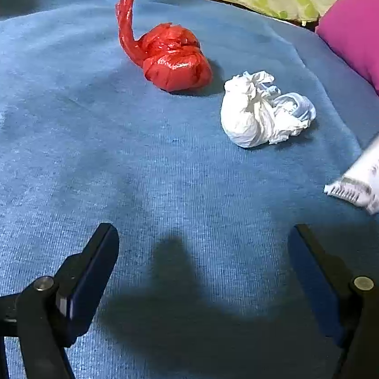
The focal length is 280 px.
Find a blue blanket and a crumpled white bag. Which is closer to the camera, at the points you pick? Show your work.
Blue blanket: pixel (20, 138), depth ≈ 17.0 cm
Crumpled white bag: pixel (261, 111), depth ≈ 21.3 cm
Compare the depths: 17.0 < 21.3
Closer to the camera: blue blanket
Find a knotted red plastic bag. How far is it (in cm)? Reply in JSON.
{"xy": [173, 57], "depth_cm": 23.7}
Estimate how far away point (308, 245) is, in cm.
9.4
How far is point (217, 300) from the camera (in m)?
0.14
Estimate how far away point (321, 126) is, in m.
0.28
